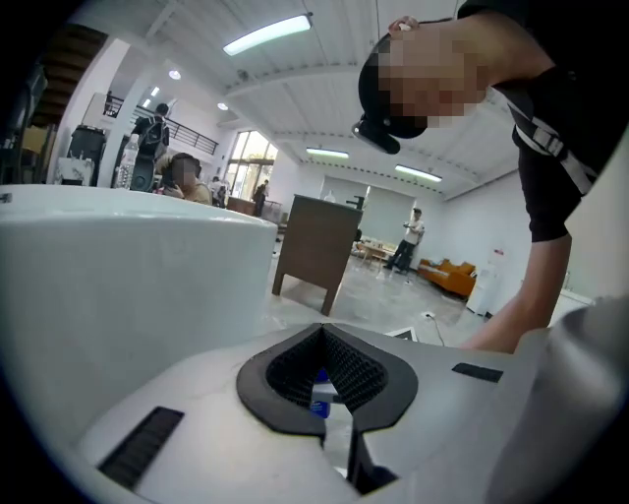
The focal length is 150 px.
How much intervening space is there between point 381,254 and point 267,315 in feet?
10.418

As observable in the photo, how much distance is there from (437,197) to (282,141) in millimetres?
5483

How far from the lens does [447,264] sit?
3.607 meters

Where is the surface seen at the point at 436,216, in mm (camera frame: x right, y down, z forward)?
(4176, -1248, 4412)

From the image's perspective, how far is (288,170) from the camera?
5.428 m

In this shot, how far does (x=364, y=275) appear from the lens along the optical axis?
2.743m

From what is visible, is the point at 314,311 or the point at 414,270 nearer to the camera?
the point at 314,311

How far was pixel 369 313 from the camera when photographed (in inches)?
49.91

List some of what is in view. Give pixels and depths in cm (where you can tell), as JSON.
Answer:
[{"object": "brown wooden cabinet", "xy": [317, 247], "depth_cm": 100.8}, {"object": "tub", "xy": [117, 284]}]

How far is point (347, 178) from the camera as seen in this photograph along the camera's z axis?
506.5cm

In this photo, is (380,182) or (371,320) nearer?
(371,320)

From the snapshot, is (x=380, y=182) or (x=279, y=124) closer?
(x=279, y=124)

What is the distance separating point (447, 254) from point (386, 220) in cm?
235.1

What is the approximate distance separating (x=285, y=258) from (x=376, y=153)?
4.079 meters

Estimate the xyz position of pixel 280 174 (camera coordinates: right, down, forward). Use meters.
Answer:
(-1.564, -3.088, 5.515)

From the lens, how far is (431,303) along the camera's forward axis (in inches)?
75.91

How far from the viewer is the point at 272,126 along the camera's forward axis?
3.246 meters

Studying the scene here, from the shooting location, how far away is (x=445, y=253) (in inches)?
155.92
